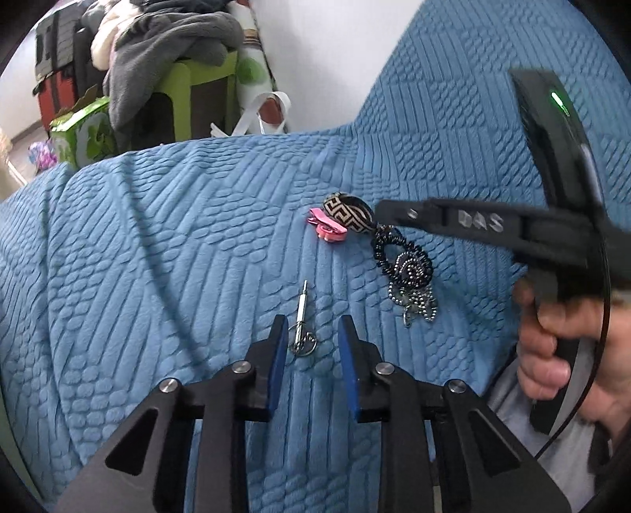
I want to know how far the spot at pixel (458,191) is from the camera.
21.7 cm
What distance separates the spot at pixel (145,168) from the spot at pixel (161,217)?
6.9 cm
How far apart, point to point, are the spot at pixel (240,77) and the spot at pixel (458,191)?
58.5 cm
Identify the one closer to the camera: the spot at pixel (145,168) or the spot at pixel (332,122).
The spot at pixel (145,168)
